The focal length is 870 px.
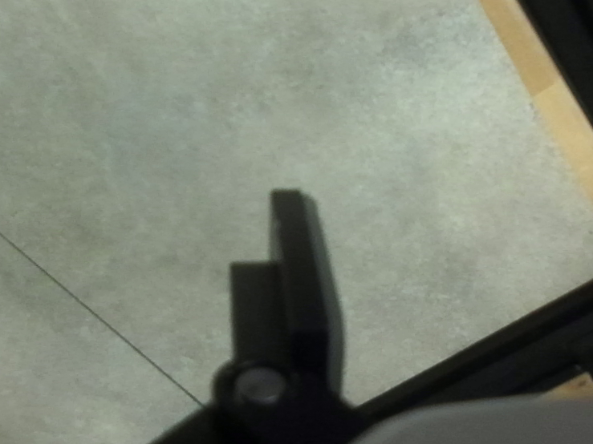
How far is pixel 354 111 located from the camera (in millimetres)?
264

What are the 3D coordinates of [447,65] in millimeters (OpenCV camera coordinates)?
(44, -46, 258)

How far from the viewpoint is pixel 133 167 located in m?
0.268

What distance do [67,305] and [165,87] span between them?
0.303 feet

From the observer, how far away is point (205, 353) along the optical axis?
31.7cm

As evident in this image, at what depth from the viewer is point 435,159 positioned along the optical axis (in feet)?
0.910

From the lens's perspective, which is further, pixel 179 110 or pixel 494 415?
pixel 179 110

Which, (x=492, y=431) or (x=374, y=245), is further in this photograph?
(x=374, y=245)

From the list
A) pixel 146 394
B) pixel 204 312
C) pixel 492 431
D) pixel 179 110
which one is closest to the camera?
pixel 492 431

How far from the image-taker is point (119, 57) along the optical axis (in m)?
0.245

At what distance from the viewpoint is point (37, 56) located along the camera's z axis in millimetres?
243

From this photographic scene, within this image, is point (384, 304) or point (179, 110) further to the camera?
point (384, 304)

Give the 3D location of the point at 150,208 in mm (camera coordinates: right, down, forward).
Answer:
(-47, -4, 277)

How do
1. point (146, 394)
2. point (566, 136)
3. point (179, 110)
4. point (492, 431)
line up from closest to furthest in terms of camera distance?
1. point (492, 431)
2. point (179, 110)
3. point (566, 136)
4. point (146, 394)

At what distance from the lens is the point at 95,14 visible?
9.35 inches

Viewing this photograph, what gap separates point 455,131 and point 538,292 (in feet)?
0.255

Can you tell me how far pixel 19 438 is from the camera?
335mm

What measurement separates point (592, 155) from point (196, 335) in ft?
0.484

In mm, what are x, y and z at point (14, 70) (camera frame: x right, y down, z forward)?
(-81, -44, 245)

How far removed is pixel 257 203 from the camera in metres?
0.280

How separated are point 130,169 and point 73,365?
8.9 cm

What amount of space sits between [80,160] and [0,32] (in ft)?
0.152
